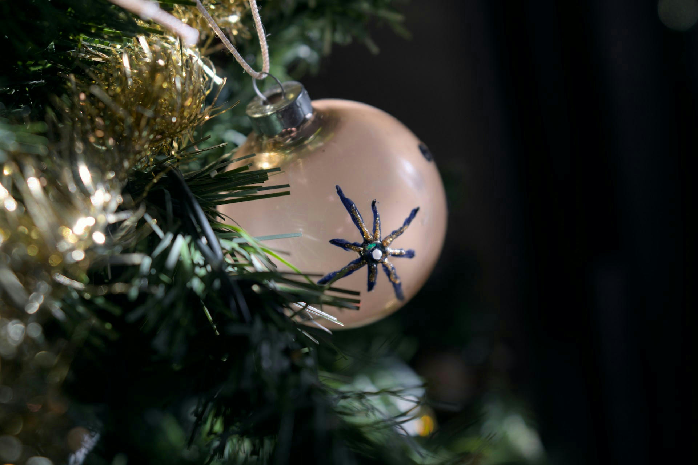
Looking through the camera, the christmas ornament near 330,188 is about 14 cm away.
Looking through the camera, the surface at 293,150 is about 14 cm away.
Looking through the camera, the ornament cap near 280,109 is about 14 cm away.
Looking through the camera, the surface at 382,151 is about 14 cm away.
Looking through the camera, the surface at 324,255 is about 14 cm away.
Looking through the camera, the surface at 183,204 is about 12 cm away.
